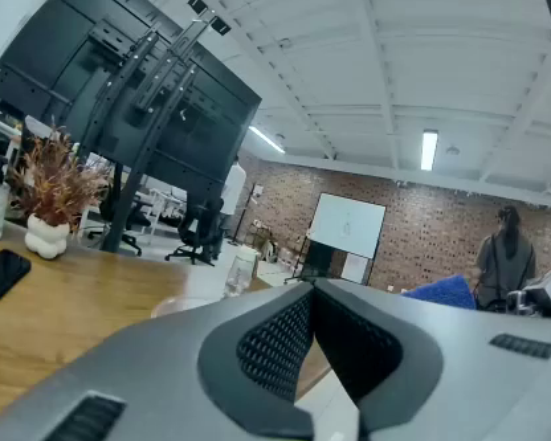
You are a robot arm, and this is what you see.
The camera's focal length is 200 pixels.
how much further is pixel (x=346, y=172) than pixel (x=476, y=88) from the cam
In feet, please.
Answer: 9.1 ft.
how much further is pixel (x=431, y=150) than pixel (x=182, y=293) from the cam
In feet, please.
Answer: 4.9 ft.
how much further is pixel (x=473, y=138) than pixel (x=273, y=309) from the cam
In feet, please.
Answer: 5.7 ft.
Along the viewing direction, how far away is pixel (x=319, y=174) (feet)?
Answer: 13.8 ft.
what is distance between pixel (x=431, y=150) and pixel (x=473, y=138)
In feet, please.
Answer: 2.6 ft.
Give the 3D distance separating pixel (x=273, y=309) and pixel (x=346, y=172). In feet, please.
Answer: 13.9 ft.
